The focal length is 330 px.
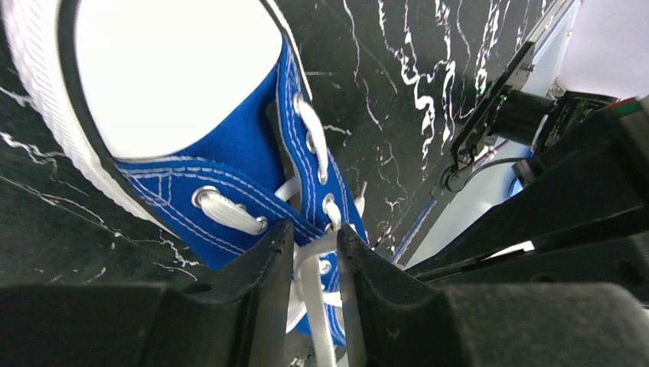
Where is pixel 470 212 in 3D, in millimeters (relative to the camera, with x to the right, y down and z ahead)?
(280, 47, 609)

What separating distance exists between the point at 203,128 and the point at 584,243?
0.134 metres

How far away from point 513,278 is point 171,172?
14.0 cm

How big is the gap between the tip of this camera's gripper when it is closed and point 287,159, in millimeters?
32

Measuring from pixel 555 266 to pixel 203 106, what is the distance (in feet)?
0.451

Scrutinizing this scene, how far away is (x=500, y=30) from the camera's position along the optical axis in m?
0.349

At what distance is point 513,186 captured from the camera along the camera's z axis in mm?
808

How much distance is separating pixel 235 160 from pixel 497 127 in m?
0.404

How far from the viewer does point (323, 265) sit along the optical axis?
153 mm

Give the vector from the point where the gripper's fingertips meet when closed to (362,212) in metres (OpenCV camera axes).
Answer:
(0.041, 0.005, 0.143)

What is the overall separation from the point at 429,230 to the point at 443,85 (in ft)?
0.747

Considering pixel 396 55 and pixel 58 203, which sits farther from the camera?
pixel 396 55

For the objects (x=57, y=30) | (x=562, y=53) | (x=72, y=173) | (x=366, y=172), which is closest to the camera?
(x=57, y=30)

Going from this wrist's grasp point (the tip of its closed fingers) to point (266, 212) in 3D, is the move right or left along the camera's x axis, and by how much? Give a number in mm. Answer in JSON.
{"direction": "left", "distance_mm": 18}

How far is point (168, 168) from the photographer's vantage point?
0.103m

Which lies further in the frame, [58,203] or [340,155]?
[340,155]

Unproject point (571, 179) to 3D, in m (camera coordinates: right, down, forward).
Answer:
(0.083, -0.003, 0.108)

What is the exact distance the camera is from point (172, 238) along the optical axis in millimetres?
161

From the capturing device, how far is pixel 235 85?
11.3 cm

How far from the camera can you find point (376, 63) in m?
0.220

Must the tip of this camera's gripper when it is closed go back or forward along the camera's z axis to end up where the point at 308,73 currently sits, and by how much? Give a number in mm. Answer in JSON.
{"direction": "forward", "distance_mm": 30}

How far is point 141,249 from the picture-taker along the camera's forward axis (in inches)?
5.94

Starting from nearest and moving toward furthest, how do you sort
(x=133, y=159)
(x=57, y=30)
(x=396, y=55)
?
1. (x=57, y=30)
2. (x=133, y=159)
3. (x=396, y=55)

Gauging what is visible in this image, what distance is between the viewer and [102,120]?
0.088m

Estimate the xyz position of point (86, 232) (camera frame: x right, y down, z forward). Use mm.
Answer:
(-92, 18, 130)

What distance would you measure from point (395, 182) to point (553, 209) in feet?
0.669

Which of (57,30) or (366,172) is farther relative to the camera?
(366,172)
